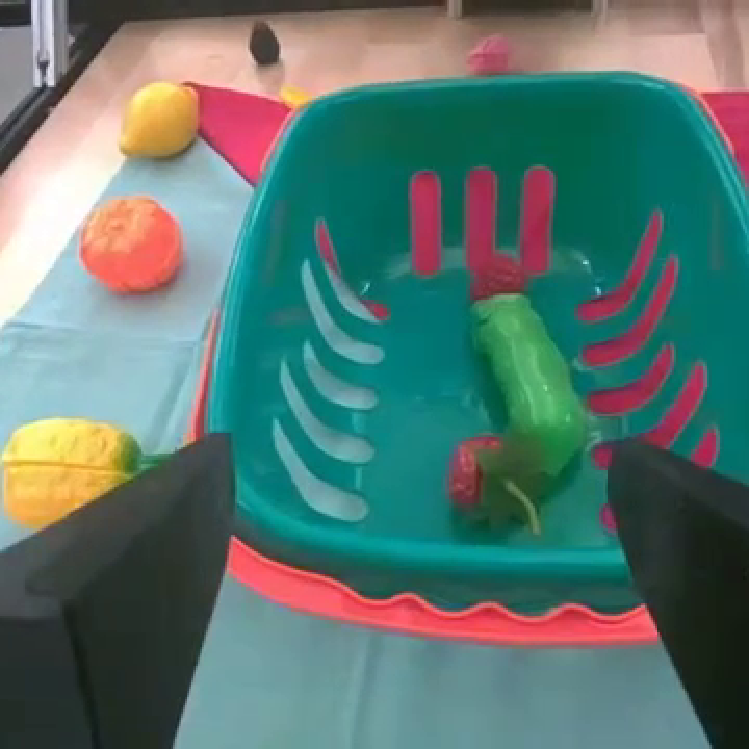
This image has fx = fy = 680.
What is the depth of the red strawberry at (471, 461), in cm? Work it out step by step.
Physical span ≈ 3.1 cm
Edges: (456, 505), (481, 435)
Span in pixels = √((481 − 456)² + (505 − 435)²) = 74 px
Distance = focal length × physical span ÷ span in pixels = 680 × 3.1 ÷ 74 = 28.5 cm
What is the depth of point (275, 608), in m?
0.251
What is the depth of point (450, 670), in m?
0.230
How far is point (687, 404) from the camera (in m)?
0.233
